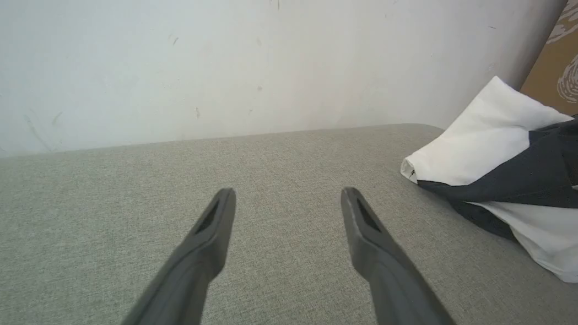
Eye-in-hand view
What's the distance from my viewpoint to the garment at <487, 135>, in inches? Roughly is fine. Write numbers in words. -> Twelve inches
What distance is the pale wall at <222, 47> from the camera at, in inches? Roughly is fine. Write numbers in words. -> Nineteen inches
Does the spot at <146, 88> or the spot at <168, 152> sit farther from the camera? -> The spot at <146, 88>
How far is the spot at <231, 37> from me, looking through this camera, in inches? Roughly is fine. Write numbers in words. -> Nineteen inches
What depth would a depth sensor at the camera report for the spot at <70, 115>, in inches? Roughly is fine. Write numbers in words. -> Eighteen inches
How much further from the camera does the spot at <477, 85> appear to be than the spot at <439, 192>, in inches? Roughly is fine. Write numbers in words. -> Twenty-one inches
Could you estimate how far the spot at <525, 26> is from the camera, in inches? Roughly is fine. Write numbers in words. -> Thirty-one inches
